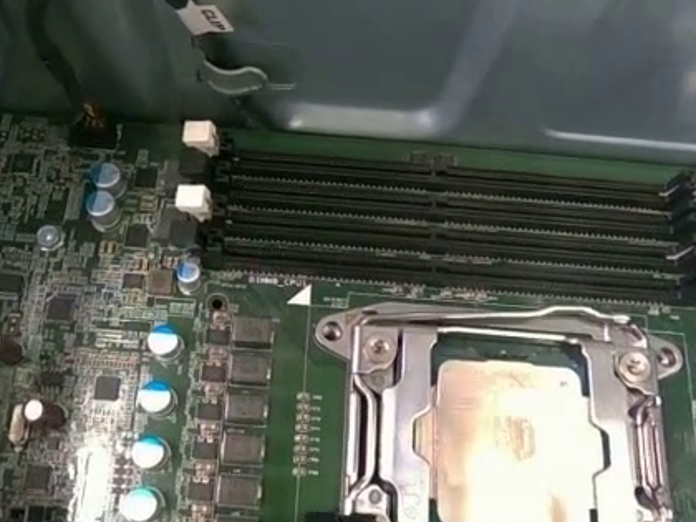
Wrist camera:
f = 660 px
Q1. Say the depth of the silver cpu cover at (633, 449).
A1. Estimated at 17.3 cm.

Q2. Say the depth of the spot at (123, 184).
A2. Estimated at 18.6 cm.

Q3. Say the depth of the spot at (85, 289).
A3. Estimated at 17.7 cm.

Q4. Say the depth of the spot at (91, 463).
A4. Estimated at 16.1 cm.

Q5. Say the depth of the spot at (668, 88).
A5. Estimated at 18.4 cm.

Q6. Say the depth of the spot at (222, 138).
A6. Estimated at 18.4 cm.

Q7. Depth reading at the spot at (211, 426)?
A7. Approximately 16.7 cm.

